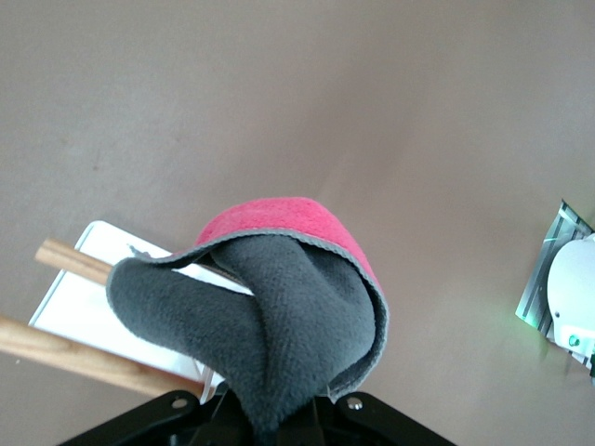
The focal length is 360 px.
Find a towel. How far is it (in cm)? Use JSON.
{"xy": [300, 339], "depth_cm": 11.0}
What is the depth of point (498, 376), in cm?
47.5
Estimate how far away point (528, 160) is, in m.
0.515
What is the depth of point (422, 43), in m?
0.451
